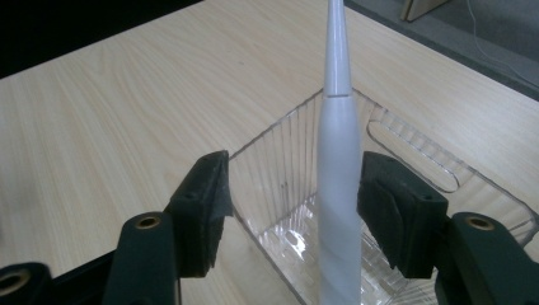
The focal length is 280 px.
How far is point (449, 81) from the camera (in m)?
0.32
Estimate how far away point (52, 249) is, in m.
0.23
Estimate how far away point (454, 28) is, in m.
1.59
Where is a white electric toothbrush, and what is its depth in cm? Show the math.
Location: (340, 191)
Edge pixels: (318, 152), (361, 152)
Apparent span = 361 - 318 = 43 px
True span ≈ 2.3 cm
Depth = focal length · true span / apparent span = 280 · 2.3 / 43 = 15.0 cm
